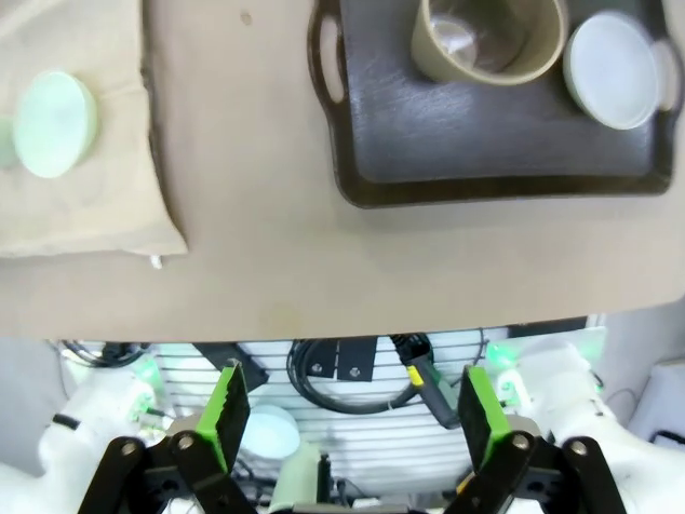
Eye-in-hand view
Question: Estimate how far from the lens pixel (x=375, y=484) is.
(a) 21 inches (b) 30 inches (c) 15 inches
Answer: b

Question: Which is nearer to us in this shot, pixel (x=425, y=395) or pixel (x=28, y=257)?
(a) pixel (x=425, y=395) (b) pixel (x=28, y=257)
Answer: b

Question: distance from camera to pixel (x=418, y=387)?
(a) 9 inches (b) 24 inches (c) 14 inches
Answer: b

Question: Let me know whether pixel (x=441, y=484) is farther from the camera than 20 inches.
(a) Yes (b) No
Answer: a

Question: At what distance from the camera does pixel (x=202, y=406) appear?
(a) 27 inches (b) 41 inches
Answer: a

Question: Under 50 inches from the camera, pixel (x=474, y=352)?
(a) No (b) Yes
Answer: b

